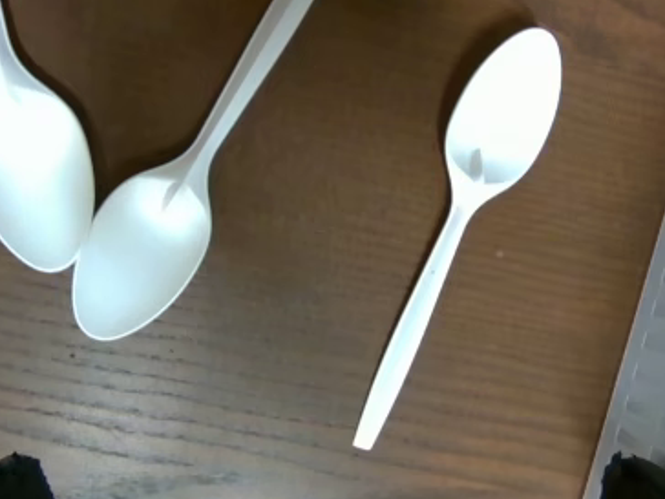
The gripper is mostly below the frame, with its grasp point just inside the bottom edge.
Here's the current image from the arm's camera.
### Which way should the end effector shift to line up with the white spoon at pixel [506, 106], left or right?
Right, no doubt.

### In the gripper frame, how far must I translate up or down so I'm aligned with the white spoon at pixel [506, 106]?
3.3 cm up in the wrist view.

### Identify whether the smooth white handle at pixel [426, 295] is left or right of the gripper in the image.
Should be right.

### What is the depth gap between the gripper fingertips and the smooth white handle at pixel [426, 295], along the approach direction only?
13.4 cm along the approach axis.

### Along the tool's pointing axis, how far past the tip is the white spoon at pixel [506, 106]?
15.3 cm forward.

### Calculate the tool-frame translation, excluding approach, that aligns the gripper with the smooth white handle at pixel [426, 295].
It's 4.2 cm right and 3.6 cm down.

